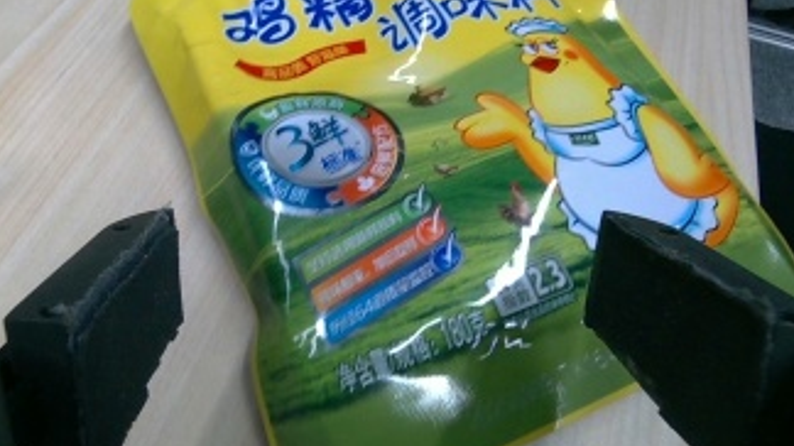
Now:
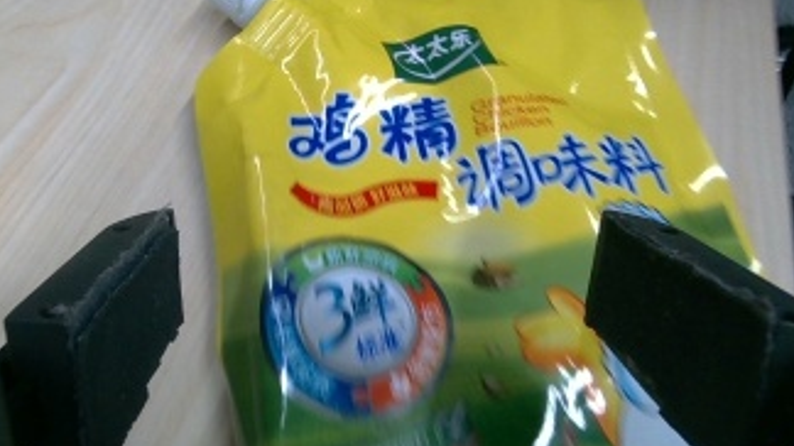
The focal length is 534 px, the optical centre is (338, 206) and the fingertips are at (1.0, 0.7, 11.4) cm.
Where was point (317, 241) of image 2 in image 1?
[269, 99]
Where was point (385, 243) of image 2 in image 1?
[330, 91]
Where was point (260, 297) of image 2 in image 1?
[229, 144]
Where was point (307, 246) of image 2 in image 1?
[261, 103]
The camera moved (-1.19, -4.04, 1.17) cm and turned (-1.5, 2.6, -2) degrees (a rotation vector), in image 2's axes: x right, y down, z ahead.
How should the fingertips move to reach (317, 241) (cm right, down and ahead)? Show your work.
Same point in image 1: (269, 99)
Lens distortion: small
Corrected for the turn = (269, 99) rotated by (1.5, -2.6, 2) degrees = (248, 81)
Disparity in y = 81 - 241 = -160 px
Pixels from centre = 81 - 206 = -125 px
Depth = (focal length * move down - pixels from centre * move ahead) / disparity = (534 * (-4.04) - (-125) * 1.17) / (-160) = (-2157.36 - (-146.25)) / (-160) = -2011.11 / (-160) = 12.6 cm
Right of the camera = (x - centre x) * depth / focal length = (317 - 338) * 12.6 / 534 = -0.5 cm
Down from the camera = (y - centre y) * depth / focal length = (241 - 206) * 12.6 / 534 = 0.8 cm
Offset = (right, down, depth) - fingertips = (-0.5, 0.8, 12.6) - (1.0, 0.7, 11.4) = (-1.5, 0.1, 1.2) cm
Between the fingers? maybe
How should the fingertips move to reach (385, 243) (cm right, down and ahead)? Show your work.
Same point in image 1: (330, 91)
Lens distortion: small
Corrected for the turn = (330, 91) rotated by (1.5, -2.6, 2) degrees = (310, 75)
Disparity in y = 75 - 243 = -168 px
Pixels from centre = 75 - 206 = -131 px
Depth = (focal length * move down - pixels from centre * move ahead) / disparity = (534 * (-4.04) - (-131) * 1.17) / (-168) = (-2157.36 - (-153.27)) / (-168) = -2004.09 / (-168) = 11.9 cm
Right of the camera = (x - centre x) * depth / focal length = (385 - 338) * 11.9 / 534 = 1.0 cm
Down from the camera = (y - centre y) * depth / focal length = (243 - 206) * 11.9 / 534 = 0.8 cm
Offset = (right, down, depth) - fingertips = (1.0, 0.8, 11.9) - (1.0, 0.7, 11.4) = (0.0, 0.1, 0.5) cm
Between the fingers? maybe
